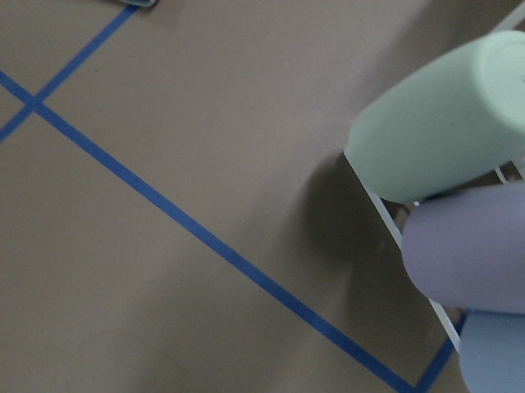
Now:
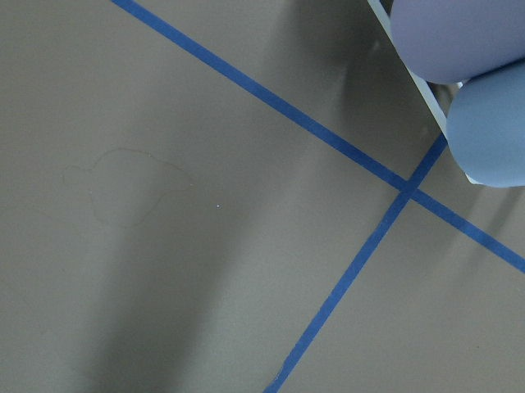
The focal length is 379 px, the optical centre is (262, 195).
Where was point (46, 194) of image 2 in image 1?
[20, 376]
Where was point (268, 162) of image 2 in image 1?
[268, 357]
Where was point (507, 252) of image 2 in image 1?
out of view
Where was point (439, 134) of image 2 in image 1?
[445, 338]
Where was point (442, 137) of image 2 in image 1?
[449, 343]
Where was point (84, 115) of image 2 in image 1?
[79, 291]
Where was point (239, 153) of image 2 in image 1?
[238, 345]
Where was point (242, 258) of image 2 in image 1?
out of view
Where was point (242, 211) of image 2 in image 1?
out of view
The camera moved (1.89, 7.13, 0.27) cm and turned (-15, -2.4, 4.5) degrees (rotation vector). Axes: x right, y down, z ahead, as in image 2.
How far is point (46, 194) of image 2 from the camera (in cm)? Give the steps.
Same point in image 1: (20, 376)
Lens distortion: small
Without the rotation = (20, 376) rotated by (15, 2.4, -4.5) degrees = (71, 278)
Disparity in y = 278 - 194 = 84 px
Pixels from centre = 278 - 195 = 83 px
Depth = (focal length × move down - pixels from centre × move ahead) / disparity = (379 × 7.13 - 83 × 0.27) / 84 = (2702.27 - 22.41) / 84 = 2679.86 / 84 = 31.9 cm
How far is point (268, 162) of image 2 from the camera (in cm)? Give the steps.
Same point in image 1: (268, 357)
Lens distortion: small
Without the rotation = (268, 357) rotated by (15, 2.4, -4.5) degrees = (291, 248)
Disparity in y = 248 - 162 = 86 px
Pixels from centre = 248 - 195 = 53 px
Depth = (focal length × move down - pixels from centre × move ahead) / disparity = (379 × 7.13 - 53 × 0.27) / 86 = (2702.27 - 14.31) / 86 = 2687.96 / 86 = 31.3 cm
